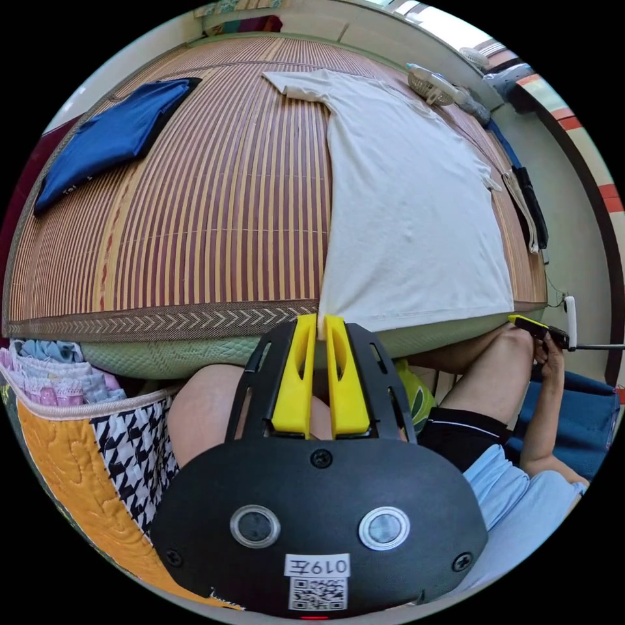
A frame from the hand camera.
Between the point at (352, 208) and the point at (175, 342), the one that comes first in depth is the point at (175, 342).
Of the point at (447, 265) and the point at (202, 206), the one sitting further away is the point at (447, 265).
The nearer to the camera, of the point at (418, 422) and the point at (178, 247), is the point at (178, 247).
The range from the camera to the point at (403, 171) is 34 cm.
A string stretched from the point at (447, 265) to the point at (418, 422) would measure 62 cm.
